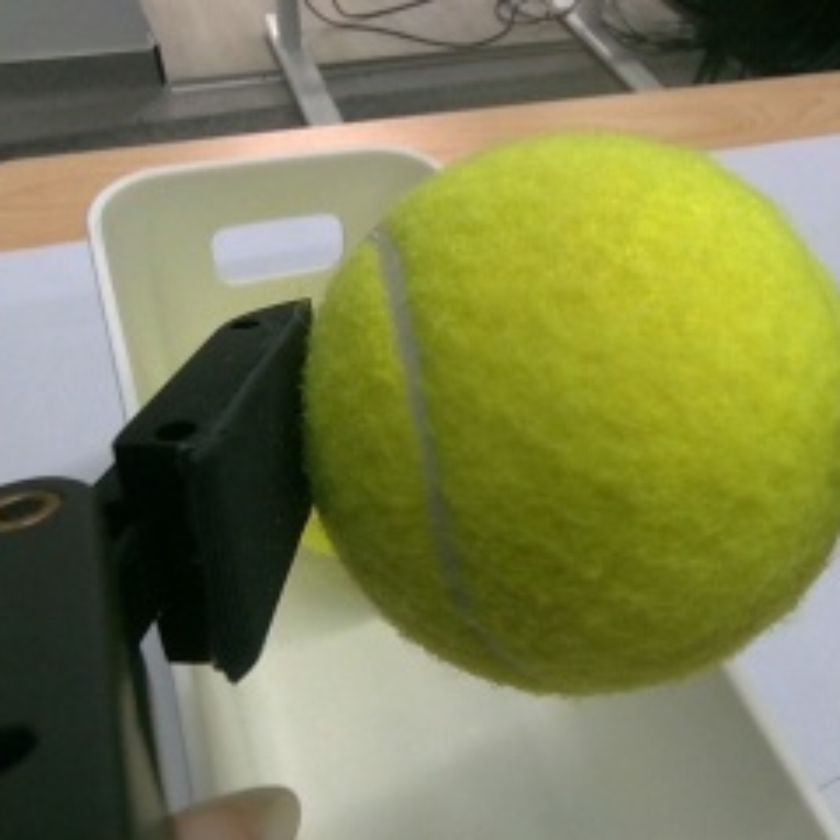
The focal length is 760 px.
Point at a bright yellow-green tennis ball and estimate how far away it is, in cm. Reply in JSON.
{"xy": [582, 376], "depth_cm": 6.1}
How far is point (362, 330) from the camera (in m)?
0.069
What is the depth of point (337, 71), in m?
1.749
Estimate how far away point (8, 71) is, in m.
1.494
